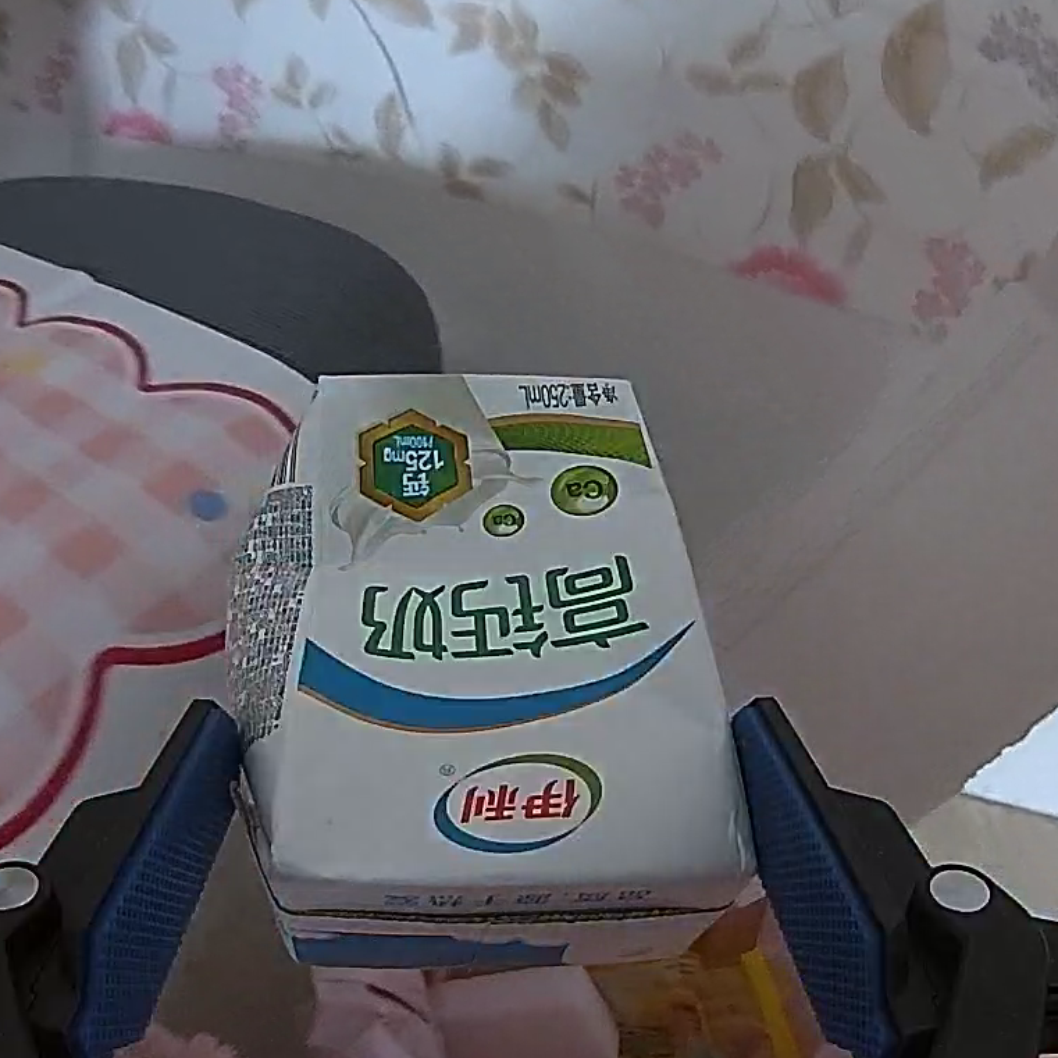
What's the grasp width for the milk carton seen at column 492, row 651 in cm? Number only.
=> 7.1
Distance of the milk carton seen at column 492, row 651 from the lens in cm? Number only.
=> 12.5
